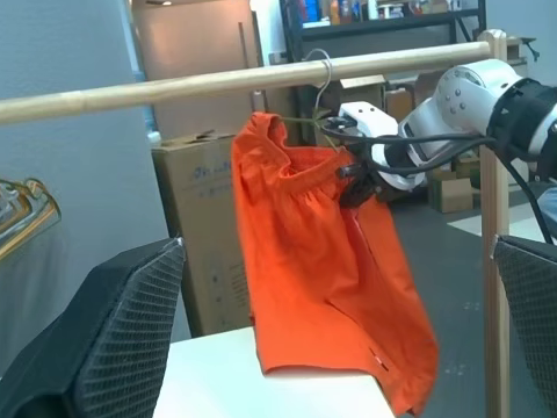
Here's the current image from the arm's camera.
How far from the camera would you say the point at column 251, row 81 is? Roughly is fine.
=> 48 centimeters
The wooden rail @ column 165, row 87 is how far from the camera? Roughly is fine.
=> 48 centimeters
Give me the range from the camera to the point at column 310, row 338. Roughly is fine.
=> 50 centimeters
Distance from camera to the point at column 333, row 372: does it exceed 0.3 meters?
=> yes
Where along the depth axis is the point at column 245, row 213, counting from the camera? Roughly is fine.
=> 54 centimeters
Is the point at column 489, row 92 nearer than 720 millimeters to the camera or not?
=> yes
